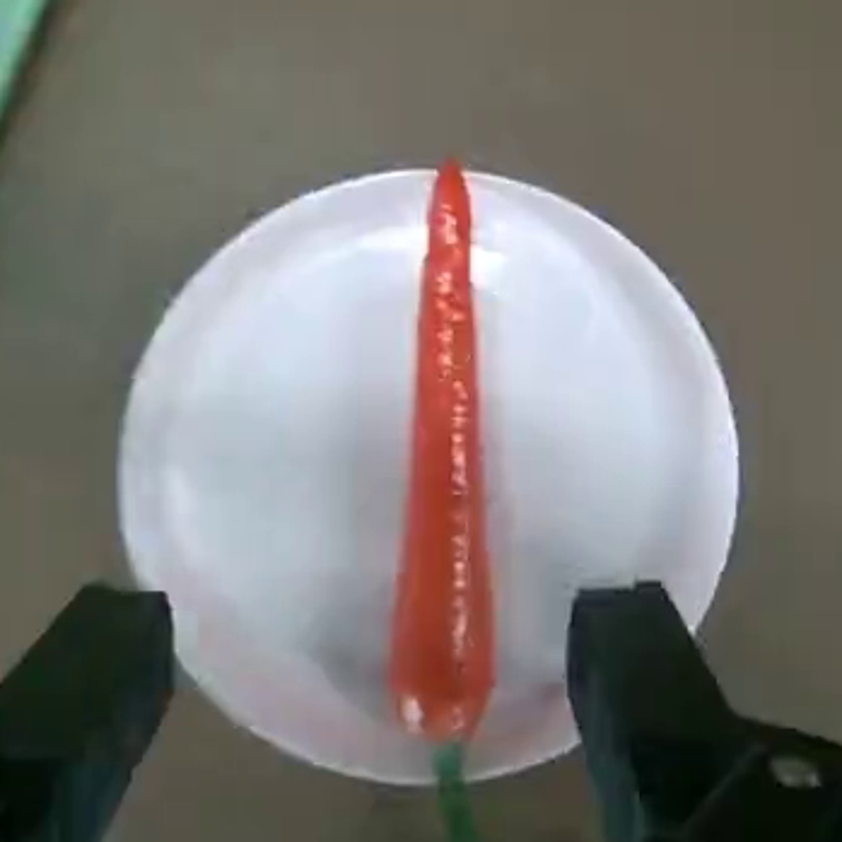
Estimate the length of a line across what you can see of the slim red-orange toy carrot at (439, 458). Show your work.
Actual size ≈ 20.2 cm
Edge pixels: (437, 172), (442, 811)
Apparent size = √((442 − 437)² + (811 − 172)²) = 639 px
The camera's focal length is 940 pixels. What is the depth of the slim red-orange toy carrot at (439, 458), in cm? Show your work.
Depth = focal length × actual size / apparent size = 940 × 20.2 / 639 = 29.7 cm
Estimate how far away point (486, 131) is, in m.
0.296
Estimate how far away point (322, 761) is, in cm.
28.6
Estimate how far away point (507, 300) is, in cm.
29.0
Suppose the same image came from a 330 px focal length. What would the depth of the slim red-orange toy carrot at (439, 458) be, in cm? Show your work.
Depth = focal length × actual size / apparent size = 330 × 20.2 / 639 = 10.4 cm
